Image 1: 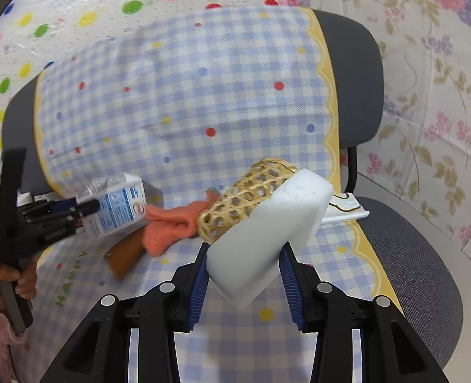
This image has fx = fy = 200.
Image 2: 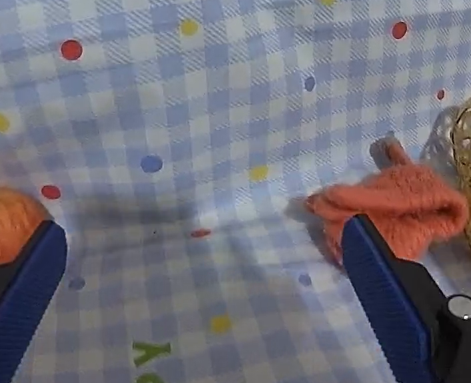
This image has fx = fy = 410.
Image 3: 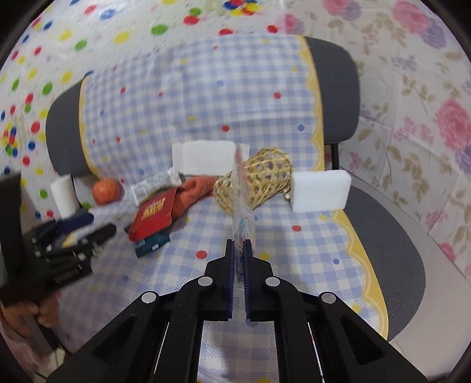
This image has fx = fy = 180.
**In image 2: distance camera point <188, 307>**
Roughly 24.5 cm from the viewpoint.

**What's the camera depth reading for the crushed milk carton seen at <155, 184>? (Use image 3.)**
It's roughly 31.5 cm from the lens.

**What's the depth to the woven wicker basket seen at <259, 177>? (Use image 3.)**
The depth is 28.9 cm.

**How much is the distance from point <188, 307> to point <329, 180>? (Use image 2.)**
Around 16.8 cm.

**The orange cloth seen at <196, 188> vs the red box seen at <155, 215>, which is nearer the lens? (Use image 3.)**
The red box.

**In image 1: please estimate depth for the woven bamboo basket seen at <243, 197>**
Somewhere near 22.9 cm.

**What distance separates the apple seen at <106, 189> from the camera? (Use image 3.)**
It's roughly 36.3 cm from the lens.

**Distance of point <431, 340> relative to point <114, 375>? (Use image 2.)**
Estimated: 18.9 cm.

